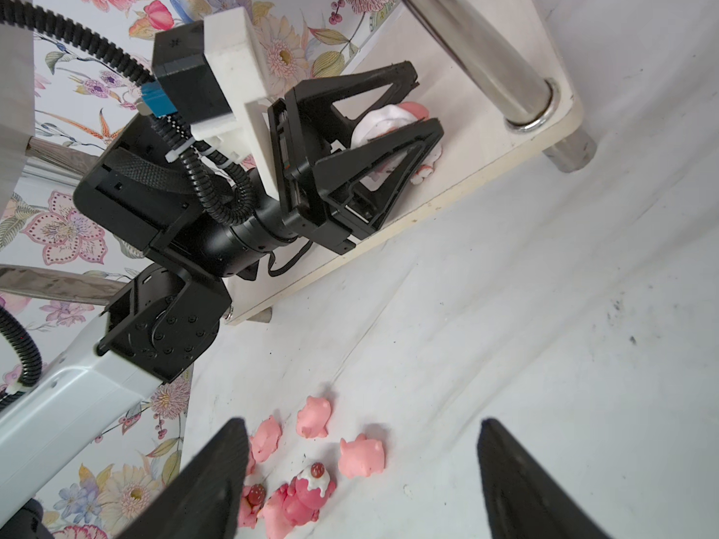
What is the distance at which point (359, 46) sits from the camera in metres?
0.528

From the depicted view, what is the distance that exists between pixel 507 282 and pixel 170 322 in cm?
24.6

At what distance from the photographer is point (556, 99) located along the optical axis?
171 millimetres

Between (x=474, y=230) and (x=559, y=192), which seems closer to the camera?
(x=559, y=192)

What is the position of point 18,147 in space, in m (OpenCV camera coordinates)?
(-0.393, -0.132, 0.369)

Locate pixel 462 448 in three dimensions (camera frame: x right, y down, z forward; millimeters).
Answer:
(77, 123, 251)

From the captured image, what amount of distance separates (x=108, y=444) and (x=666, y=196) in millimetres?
956

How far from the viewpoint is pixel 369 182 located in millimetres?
226

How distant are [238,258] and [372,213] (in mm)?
111

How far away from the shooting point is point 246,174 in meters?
0.213

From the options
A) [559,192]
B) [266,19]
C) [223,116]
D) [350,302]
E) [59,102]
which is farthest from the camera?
[59,102]

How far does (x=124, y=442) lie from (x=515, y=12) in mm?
947

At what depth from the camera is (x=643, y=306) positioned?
0.184 metres

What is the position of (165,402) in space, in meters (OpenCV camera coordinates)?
(-0.459, 0.292, 0.793)

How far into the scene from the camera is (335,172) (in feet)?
0.612

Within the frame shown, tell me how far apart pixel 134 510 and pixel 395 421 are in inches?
28.75

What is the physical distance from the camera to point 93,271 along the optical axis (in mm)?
766

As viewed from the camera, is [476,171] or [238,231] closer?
[476,171]

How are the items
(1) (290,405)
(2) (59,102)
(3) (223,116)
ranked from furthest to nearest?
(2) (59,102), (1) (290,405), (3) (223,116)

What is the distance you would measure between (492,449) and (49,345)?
912mm

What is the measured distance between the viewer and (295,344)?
0.462 m

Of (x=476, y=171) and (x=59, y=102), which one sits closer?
(x=476, y=171)

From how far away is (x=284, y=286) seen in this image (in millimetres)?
380
